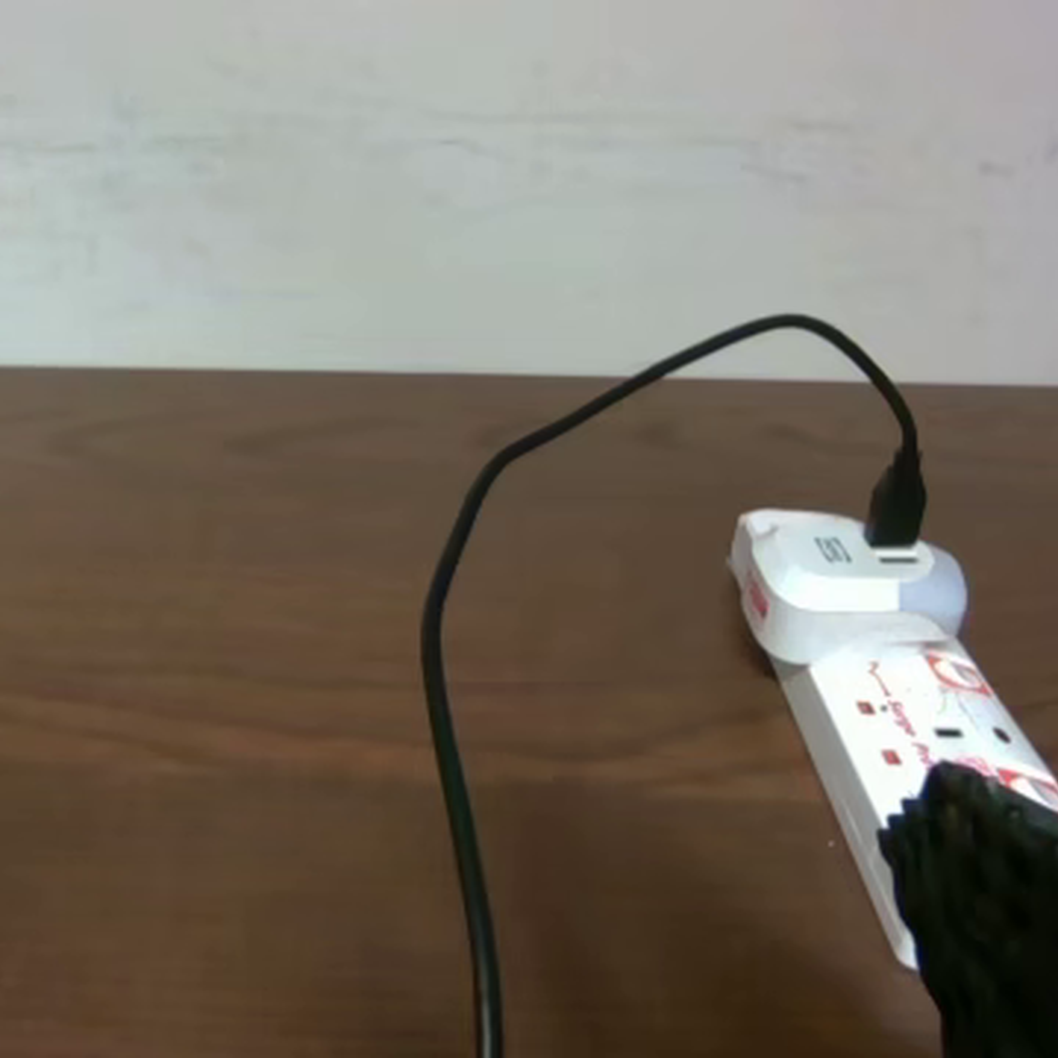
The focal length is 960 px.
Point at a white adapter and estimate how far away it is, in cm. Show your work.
Position in the image: (853, 603)
Endpoints: (810, 748), (979, 673)
Span in the image = √((979 − 810)² + (748 − 673)²) = 185 px
Real span ≈ 6.4 cm
Depth = focal length × real span ÷ span in the image = 960 × 6.4 ÷ 185 = 33.2 cm
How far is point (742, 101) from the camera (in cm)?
52.6
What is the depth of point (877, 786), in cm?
28.4
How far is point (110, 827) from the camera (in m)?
0.303
